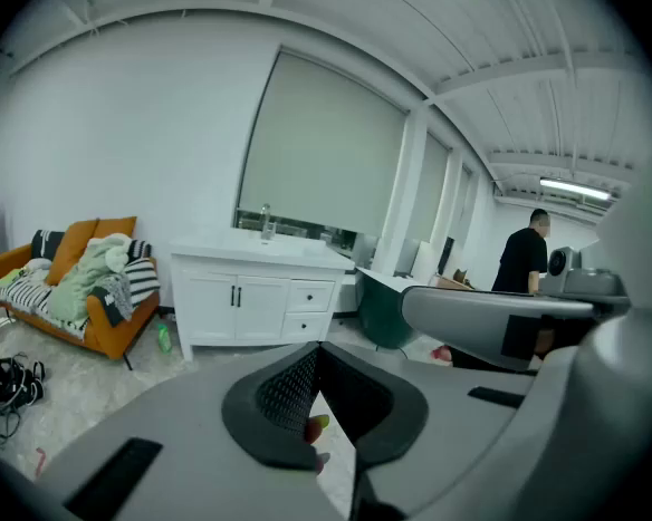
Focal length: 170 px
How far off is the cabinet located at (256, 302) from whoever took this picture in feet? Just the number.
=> 3.0
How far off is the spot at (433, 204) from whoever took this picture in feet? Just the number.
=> 7.1
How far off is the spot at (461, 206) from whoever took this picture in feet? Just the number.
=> 8.1
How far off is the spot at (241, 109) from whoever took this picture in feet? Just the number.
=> 2.9
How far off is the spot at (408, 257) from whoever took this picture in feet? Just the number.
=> 8.3
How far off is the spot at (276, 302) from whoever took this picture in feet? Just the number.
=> 3.1
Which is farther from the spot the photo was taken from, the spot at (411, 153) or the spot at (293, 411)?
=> spot at (411, 153)
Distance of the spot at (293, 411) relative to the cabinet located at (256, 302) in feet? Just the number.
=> 3.0
